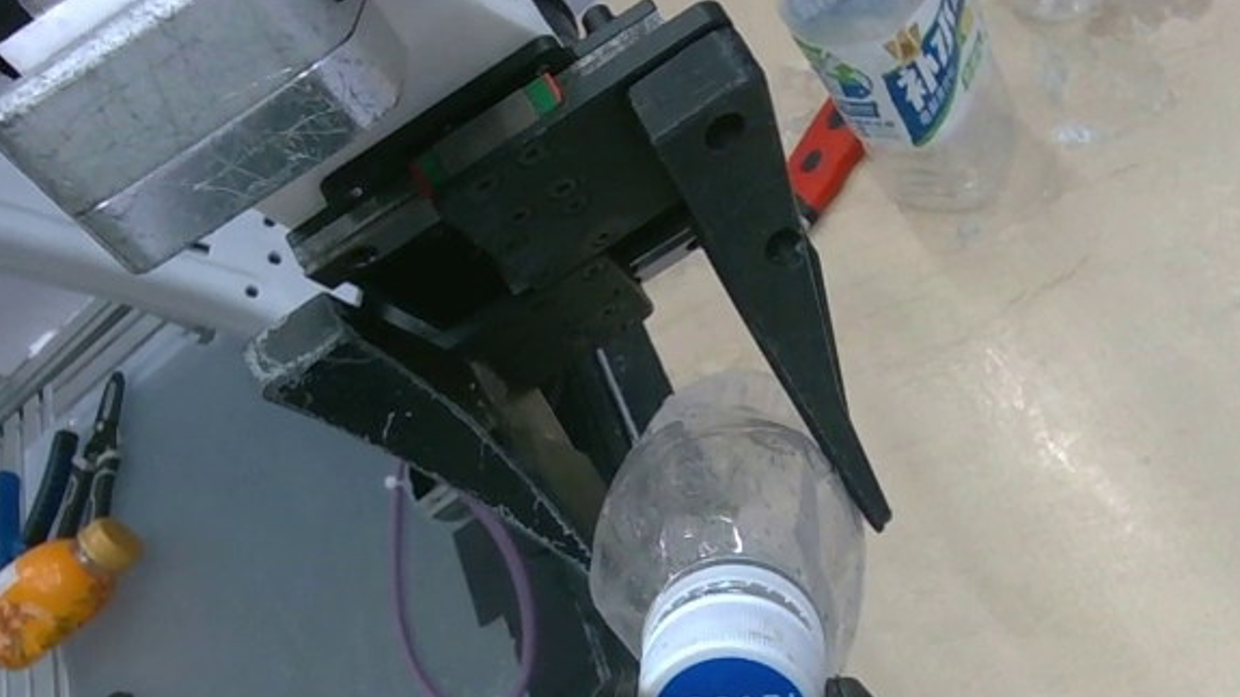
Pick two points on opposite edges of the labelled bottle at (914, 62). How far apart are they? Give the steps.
True size ≈ 7.3 cm
Edge pixels: (828, 92), (985, 39)
Size in pixels = sqrt((985 - 828)^2 + (92 - 39)^2) = 166 px
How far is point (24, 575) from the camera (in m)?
0.675
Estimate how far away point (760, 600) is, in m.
0.147
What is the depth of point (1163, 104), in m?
0.451
